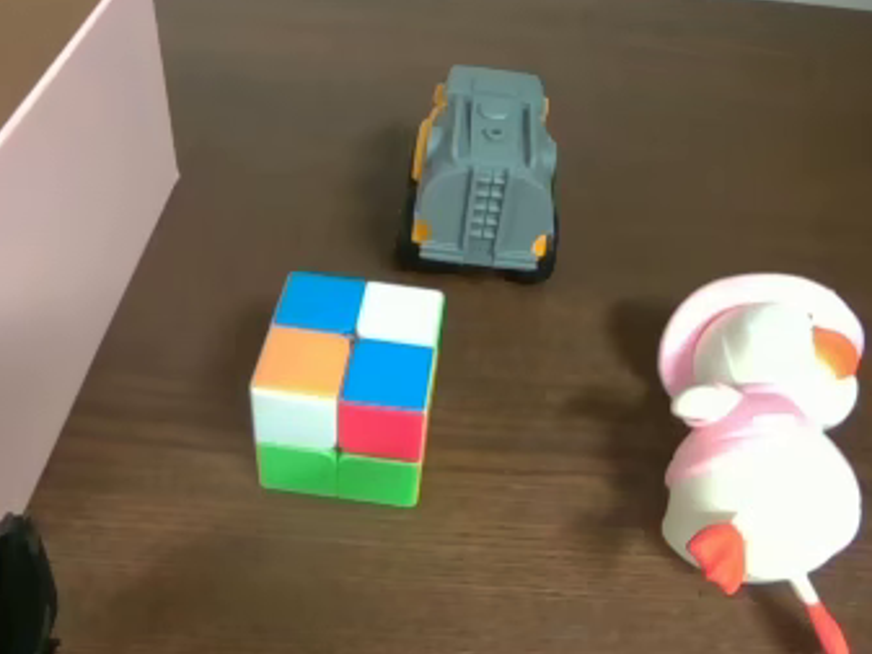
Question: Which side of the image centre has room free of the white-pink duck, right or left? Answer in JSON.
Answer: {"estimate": "left"}

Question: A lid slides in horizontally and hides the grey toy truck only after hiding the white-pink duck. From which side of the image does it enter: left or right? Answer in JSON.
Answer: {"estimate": "right"}

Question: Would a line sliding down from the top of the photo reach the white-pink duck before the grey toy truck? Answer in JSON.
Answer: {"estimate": "no"}

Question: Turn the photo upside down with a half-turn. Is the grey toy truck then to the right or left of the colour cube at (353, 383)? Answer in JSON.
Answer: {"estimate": "left"}

